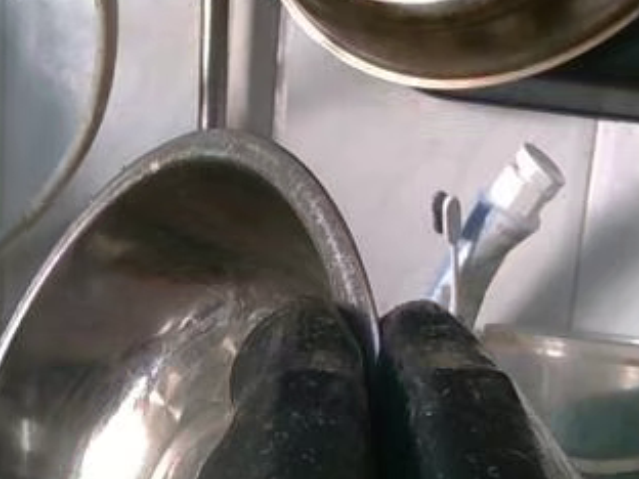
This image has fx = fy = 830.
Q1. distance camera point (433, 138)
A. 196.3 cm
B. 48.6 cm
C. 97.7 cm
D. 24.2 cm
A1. B

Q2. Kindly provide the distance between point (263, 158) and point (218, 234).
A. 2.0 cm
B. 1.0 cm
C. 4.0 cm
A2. C

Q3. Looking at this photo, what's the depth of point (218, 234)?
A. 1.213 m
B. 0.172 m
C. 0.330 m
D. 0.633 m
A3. B

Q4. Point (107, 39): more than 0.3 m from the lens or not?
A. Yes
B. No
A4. A

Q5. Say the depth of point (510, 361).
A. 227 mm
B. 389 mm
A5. B

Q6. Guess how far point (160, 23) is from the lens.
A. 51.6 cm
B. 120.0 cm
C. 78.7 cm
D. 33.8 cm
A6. A

